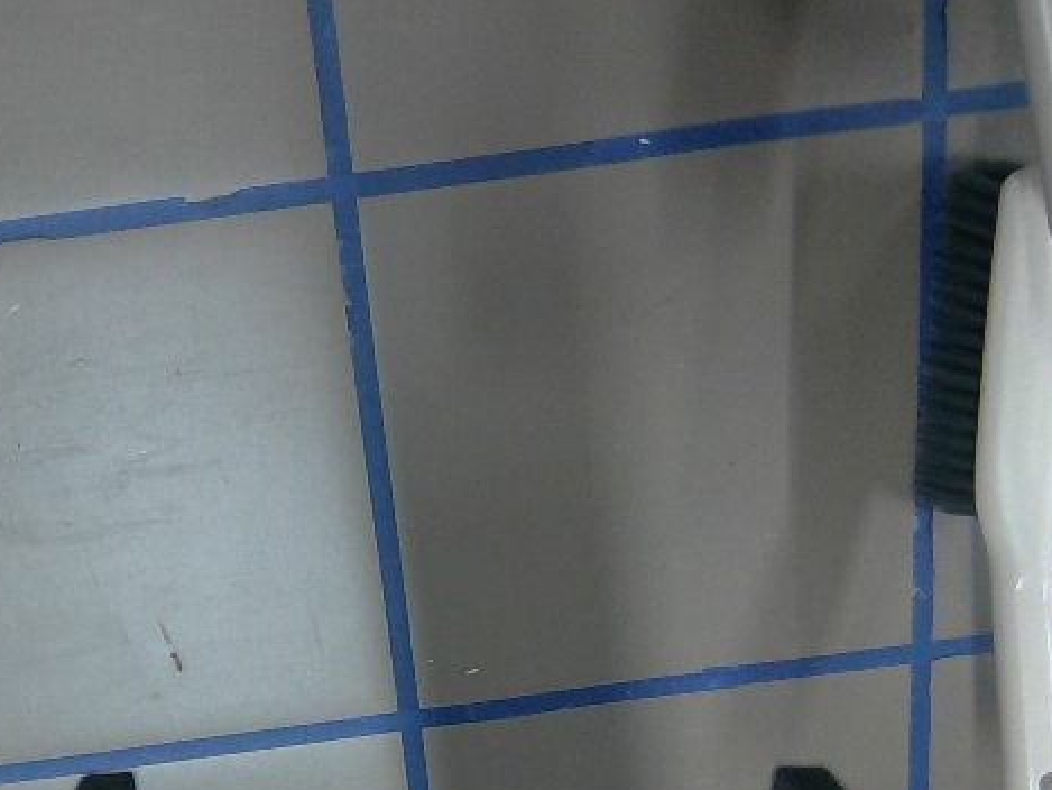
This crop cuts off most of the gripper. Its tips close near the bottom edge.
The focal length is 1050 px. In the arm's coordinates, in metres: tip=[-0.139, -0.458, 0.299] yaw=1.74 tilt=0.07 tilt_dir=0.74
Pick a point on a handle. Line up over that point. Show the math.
Handle: pixel (1046, 75)
Going straight down, the gripper lands at: (394, 436)
Offset right in the image ≈ 0.217 m
Offset up in the image ≈ 0.130 m
Image right, in the arm's axes = (cos(yaw), sin(yaw)) = (cos(1.74), sin(1.74)) = (-0.168, 0.986)
Image up, in the arm's axes = (-sin(yaw), cos(yaw)) = (-0.986, -0.168)
Move = offset right * image right + offset up * image up = 0.217 * (-0.168, 0.986) + 0.130 * (-0.986, -0.168) = (-0.165, 0.192) m
New position = tip + move = (-0.139, -0.458) + (-0.165, 0.192) = (-0.304, -0.266) m
Distance to move = sqrt((-0.165)^2 + 0.192^2) = 0.253 m
Already lined up (within 0.02 m)? 0.253 >= 0.02, so no
